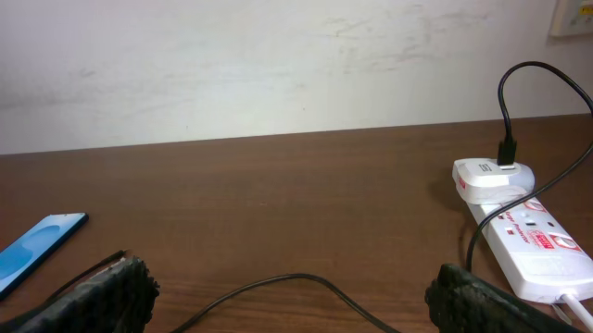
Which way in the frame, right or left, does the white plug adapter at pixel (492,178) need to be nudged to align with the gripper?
left
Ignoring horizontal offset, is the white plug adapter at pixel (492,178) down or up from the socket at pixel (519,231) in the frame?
up
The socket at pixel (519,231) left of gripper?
no
